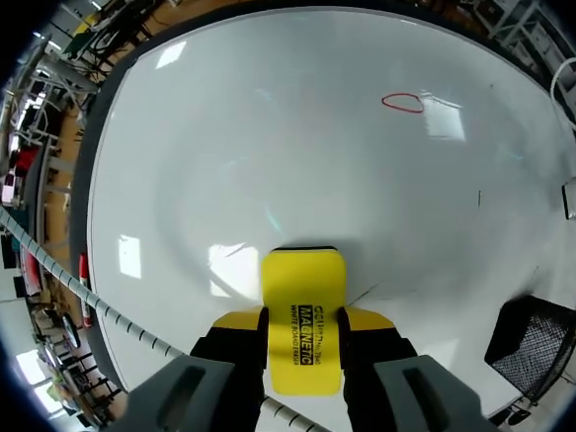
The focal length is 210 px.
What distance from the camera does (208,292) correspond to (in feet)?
0.500

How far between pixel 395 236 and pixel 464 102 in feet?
0.514

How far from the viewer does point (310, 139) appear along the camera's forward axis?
145mm

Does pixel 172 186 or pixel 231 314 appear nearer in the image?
pixel 231 314

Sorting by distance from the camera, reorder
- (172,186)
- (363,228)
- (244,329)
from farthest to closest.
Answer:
(172,186) > (363,228) > (244,329)

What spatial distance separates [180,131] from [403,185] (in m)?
0.197

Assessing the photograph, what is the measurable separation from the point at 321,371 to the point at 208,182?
6.16 inches

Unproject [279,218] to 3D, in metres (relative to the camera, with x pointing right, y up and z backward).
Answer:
(-0.006, -0.002, -0.146)

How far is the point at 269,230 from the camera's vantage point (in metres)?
0.147

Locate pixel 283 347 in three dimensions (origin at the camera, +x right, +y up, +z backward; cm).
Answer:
(-0.4, -7.5, -10.2)

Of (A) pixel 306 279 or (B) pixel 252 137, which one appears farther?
(B) pixel 252 137

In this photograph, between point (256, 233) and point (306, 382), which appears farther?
point (256, 233)

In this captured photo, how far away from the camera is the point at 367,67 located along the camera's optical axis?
141 millimetres

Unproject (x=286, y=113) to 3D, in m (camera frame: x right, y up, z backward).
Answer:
(-0.003, 0.081, -0.150)

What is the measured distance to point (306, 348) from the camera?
10.1cm

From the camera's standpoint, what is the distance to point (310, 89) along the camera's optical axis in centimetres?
14.8

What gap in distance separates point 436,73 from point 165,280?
0.325 m

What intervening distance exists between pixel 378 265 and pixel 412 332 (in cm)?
6.7

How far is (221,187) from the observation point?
15.5 centimetres

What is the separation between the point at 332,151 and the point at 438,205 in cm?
9.0

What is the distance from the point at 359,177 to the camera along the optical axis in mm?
138

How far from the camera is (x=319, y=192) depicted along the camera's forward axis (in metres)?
0.142

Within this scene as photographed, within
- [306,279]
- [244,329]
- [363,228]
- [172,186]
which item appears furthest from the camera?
[172,186]
